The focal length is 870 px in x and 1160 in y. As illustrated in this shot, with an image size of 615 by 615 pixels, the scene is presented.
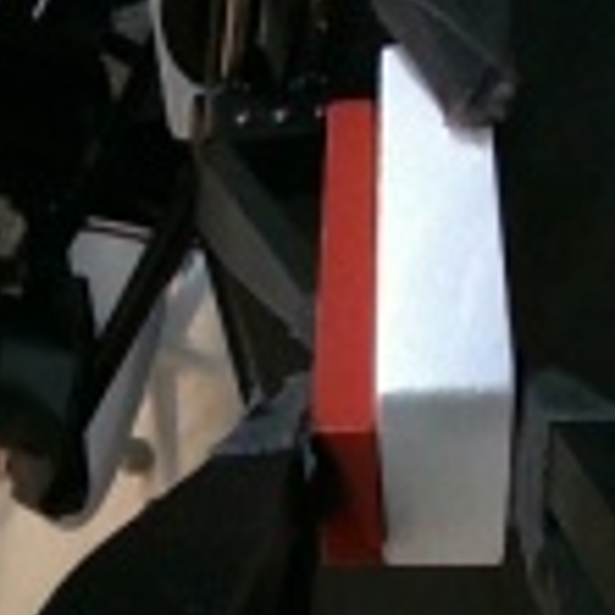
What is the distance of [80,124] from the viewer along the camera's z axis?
907 millimetres

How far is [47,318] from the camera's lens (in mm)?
837

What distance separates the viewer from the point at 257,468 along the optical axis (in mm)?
109

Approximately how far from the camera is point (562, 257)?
40.6cm

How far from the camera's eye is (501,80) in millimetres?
140

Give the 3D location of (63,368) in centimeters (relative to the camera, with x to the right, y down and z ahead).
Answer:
(-22.6, 4.2, 82.8)

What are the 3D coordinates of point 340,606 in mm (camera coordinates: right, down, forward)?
(20, 130, 505)

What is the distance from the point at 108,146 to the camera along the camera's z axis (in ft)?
2.905

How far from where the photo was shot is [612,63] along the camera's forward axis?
402 millimetres

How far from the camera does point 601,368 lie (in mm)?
377

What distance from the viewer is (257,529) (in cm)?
9.5

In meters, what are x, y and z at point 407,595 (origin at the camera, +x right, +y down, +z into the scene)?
(0.054, 0.115, 0.464)
